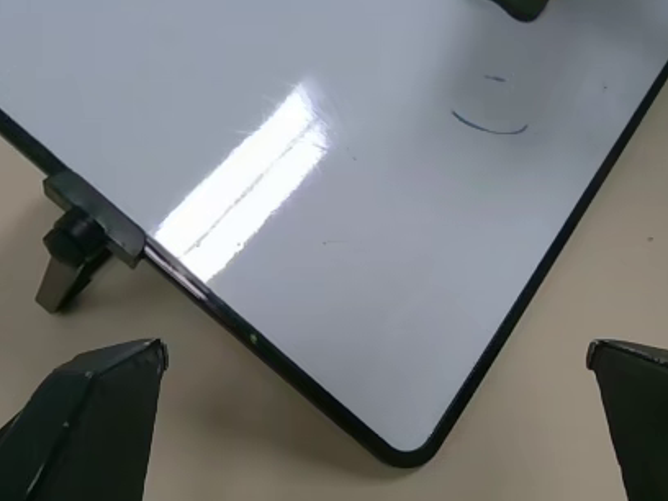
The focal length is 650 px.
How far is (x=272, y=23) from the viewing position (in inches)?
7.94

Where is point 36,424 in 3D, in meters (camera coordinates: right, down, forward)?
(-0.031, 0.018, 0.066)

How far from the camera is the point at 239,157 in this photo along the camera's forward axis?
18.5 centimetres

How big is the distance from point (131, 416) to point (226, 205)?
0.102 metres

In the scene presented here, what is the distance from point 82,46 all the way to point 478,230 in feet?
0.420

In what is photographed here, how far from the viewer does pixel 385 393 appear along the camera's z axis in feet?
0.591

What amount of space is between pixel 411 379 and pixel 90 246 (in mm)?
94

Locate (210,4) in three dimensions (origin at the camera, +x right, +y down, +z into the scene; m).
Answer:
(-0.036, -0.072, 0.195)

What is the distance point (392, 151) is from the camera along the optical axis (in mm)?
206

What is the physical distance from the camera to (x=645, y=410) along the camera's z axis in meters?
0.086

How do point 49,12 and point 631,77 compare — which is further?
point 631,77

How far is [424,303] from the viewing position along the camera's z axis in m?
0.194

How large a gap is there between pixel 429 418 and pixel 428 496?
26 mm

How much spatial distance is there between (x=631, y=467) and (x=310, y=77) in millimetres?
149

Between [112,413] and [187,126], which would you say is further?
[187,126]

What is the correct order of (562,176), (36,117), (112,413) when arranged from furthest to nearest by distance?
(562,176) > (36,117) > (112,413)

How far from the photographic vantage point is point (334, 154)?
0.647 feet

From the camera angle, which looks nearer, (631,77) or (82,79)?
(82,79)

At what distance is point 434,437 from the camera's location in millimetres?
180

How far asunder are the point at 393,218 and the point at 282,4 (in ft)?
0.246

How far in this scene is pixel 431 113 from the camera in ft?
0.707

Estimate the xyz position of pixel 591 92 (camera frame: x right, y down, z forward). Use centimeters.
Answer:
(9.7, -5.9, 24.7)

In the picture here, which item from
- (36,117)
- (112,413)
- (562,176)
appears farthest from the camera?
(562,176)
